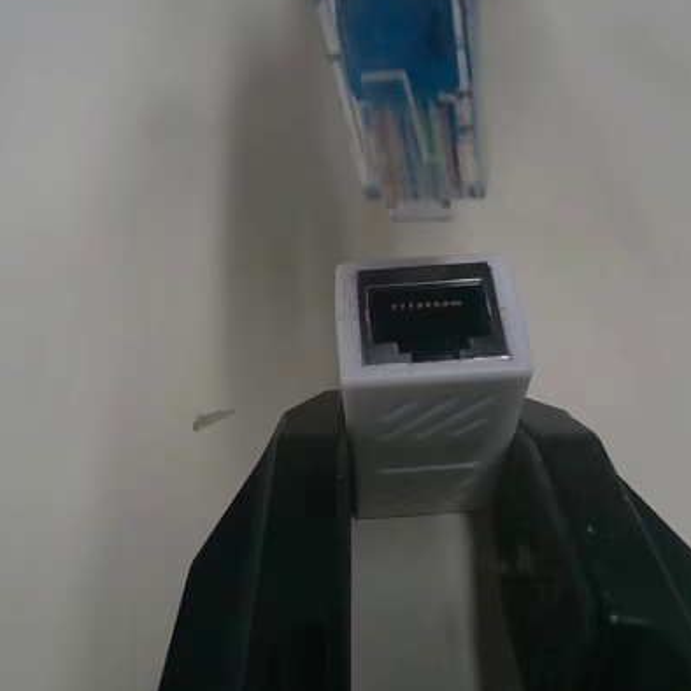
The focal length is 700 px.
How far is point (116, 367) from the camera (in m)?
0.115
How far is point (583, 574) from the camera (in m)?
0.062
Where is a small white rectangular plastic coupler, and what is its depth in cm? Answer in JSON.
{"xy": [434, 423], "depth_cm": 8.0}
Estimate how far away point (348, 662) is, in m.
0.062
